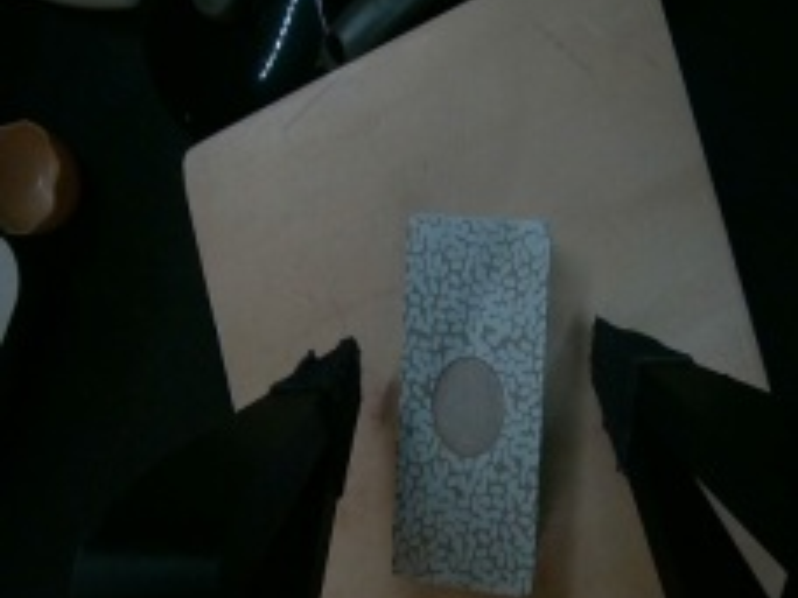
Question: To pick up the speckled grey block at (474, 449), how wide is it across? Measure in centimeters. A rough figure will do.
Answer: I'd estimate 3 centimeters.

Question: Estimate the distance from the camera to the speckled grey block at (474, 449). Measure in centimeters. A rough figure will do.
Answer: Roughly 13 centimeters from the viewpoint.

